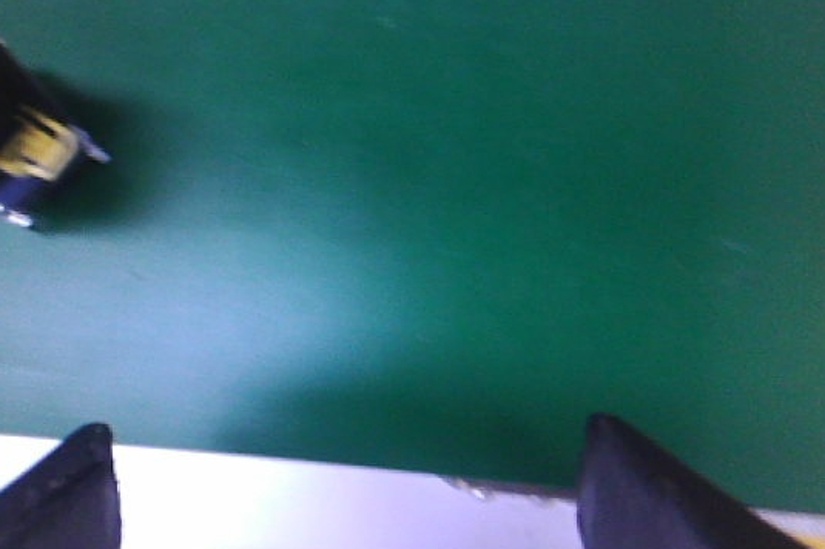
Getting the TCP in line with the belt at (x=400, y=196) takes 11 mm right and 17 mm up.
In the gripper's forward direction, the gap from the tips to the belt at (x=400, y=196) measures 104 mm.
